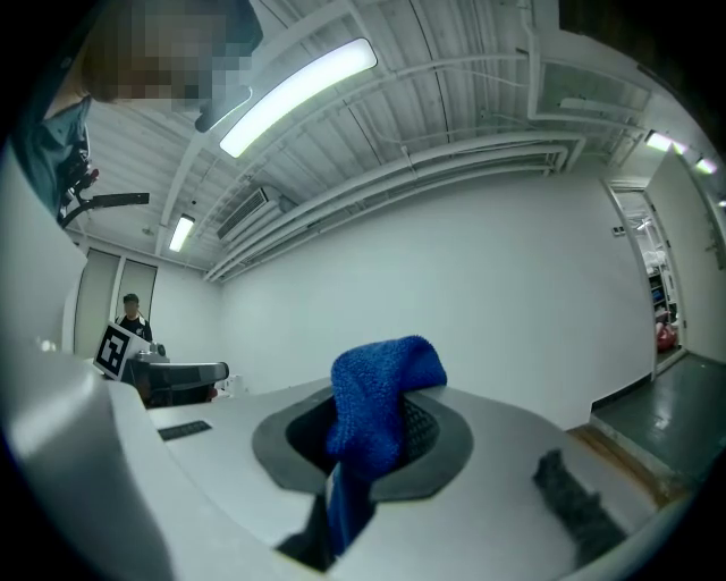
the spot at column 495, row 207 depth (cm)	117
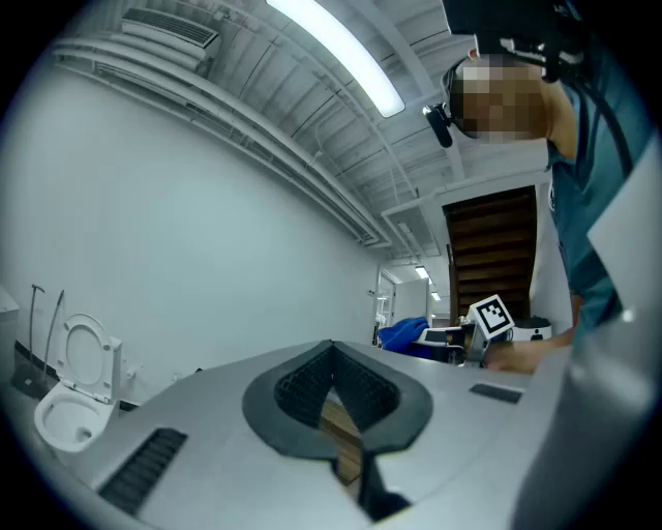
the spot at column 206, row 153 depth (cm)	101
